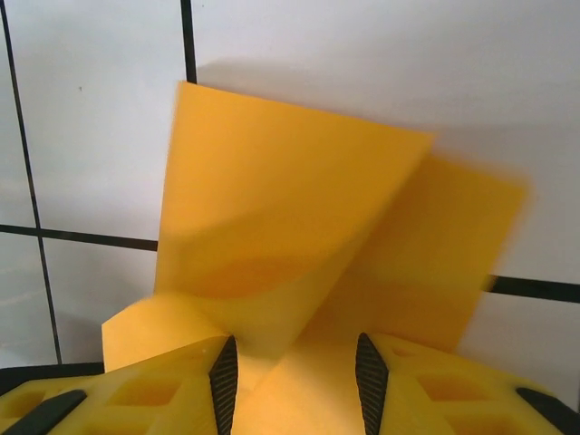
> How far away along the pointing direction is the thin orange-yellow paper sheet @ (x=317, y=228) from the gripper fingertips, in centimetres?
Roughly 1.2 cm ahead of the tips.
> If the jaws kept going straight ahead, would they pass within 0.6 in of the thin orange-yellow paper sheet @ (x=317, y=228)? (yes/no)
no
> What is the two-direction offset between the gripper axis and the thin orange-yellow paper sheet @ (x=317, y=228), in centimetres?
The gripper should go 0.5 cm right and 3.1 cm up.
